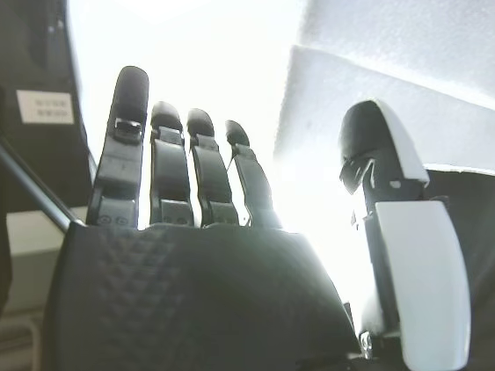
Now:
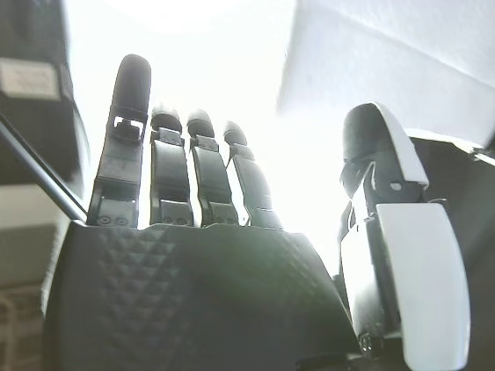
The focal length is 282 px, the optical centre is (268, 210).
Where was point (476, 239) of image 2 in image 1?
out of view
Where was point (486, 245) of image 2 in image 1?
out of view
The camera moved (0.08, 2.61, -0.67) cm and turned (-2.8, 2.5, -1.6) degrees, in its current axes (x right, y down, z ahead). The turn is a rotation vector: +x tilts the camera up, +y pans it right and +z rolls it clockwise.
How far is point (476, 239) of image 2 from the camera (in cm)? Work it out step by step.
In image 1: out of view, so can't triangulate
Depth by eye ≈ 77.8 cm
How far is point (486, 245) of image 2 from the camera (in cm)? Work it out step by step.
In image 1: out of view, so can't triangulate
Depth by eye ≈ 76.5 cm
